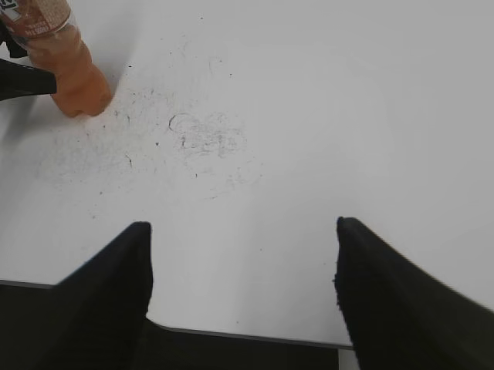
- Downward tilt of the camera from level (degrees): 58
